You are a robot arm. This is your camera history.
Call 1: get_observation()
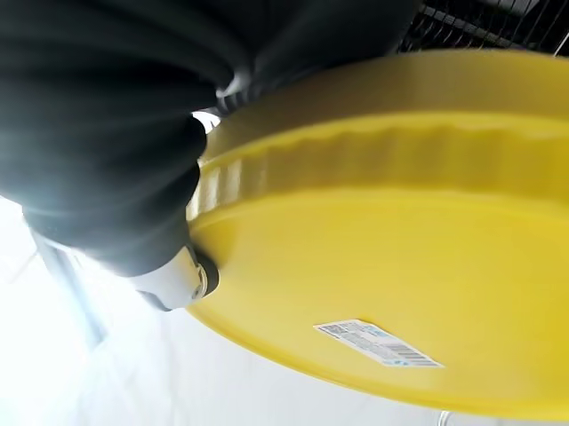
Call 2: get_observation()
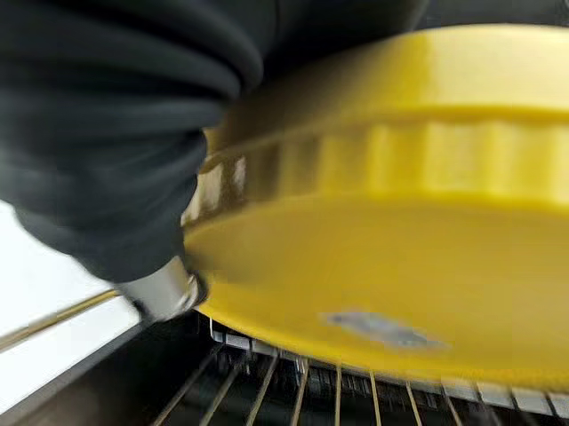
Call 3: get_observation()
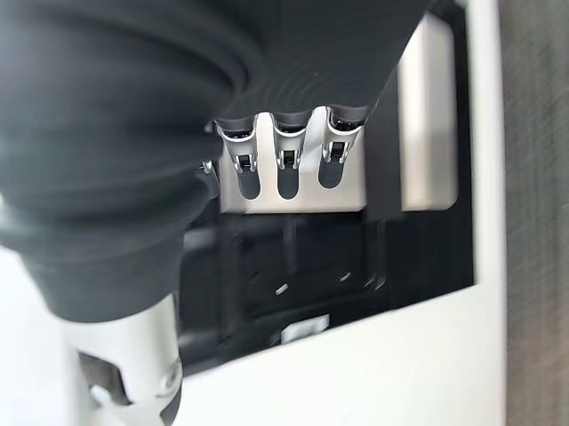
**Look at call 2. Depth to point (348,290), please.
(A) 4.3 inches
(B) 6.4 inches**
A

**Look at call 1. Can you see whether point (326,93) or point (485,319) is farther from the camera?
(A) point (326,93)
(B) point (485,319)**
B

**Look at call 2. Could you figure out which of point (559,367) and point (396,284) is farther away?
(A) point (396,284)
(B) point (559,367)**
B

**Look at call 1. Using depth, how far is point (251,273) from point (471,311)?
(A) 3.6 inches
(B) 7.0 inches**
A

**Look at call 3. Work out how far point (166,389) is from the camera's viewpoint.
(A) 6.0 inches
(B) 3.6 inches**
B

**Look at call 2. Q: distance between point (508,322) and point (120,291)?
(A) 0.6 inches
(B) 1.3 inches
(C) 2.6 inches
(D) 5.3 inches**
D

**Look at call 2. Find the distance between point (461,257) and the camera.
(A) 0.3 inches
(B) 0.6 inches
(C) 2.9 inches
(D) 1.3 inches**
C

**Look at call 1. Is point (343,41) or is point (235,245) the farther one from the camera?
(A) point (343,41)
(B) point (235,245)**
B

